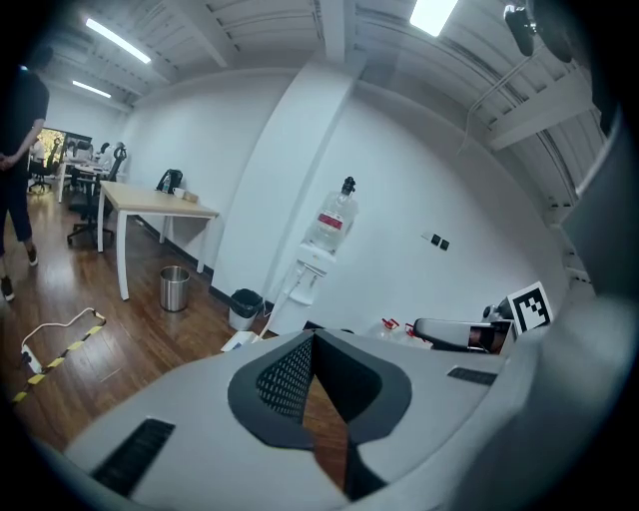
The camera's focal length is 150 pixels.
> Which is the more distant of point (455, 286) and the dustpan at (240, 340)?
Point (455, 286).
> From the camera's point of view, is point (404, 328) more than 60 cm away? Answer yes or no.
Yes.
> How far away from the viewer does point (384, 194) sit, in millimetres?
Approx. 1291 mm.
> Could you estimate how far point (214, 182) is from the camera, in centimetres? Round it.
Approx. 144 cm.
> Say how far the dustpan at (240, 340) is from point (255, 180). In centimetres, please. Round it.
Approx. 131 cm.
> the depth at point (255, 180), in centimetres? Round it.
Approx. 114 cm.
